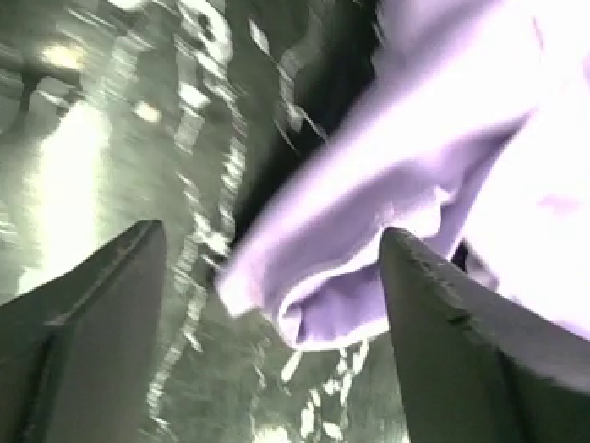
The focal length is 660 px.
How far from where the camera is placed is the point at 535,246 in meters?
0.353

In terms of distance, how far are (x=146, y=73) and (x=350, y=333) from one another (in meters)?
0.138

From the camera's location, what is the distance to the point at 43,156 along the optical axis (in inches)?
9.84

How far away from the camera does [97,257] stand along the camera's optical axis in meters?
0.120

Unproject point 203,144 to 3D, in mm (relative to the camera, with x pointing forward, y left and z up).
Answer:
(283, 39, 33)

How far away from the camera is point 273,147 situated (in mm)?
301

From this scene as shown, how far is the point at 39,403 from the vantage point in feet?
0.260

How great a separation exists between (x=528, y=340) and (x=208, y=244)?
224 mm

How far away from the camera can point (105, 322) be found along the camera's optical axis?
0.106 metres

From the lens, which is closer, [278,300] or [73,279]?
[73,279]

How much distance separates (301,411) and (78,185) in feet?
0.576

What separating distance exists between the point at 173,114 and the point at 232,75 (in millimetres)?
31

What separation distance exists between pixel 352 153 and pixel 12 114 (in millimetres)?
137

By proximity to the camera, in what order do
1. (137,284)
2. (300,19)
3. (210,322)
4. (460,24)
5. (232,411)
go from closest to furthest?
(137,284) < (460,24) < (300,19) < (210,322) < (232,411)

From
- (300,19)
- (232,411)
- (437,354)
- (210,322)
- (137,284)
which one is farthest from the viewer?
(232,411)

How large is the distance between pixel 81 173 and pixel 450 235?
16.6 centimetres

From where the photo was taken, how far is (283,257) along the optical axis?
0.295 metres

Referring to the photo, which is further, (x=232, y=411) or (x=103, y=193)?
(x=232, y=411)

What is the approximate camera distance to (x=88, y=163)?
26.0 cm

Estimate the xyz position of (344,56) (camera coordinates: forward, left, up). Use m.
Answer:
(0.305, -0.023, 0.078)

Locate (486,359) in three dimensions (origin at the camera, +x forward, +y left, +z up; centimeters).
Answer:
(8.2, -2.3, -1.7)

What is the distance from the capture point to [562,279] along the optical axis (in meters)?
0.358

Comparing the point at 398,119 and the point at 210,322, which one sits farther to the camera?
the point at 210,322
